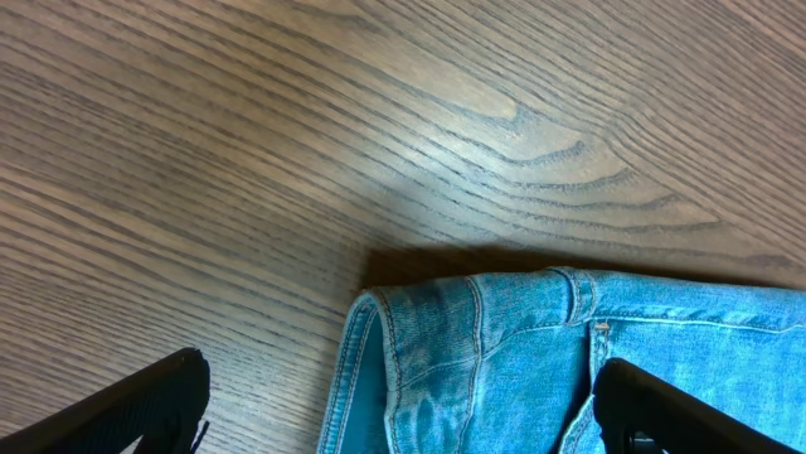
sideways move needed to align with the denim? I need to move sideways to line up with the denim, and the move is 0.029 m right.
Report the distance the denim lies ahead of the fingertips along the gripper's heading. Counting only the direction the gripper points, the denim is ahead of the jaw tips by 0.058 m.
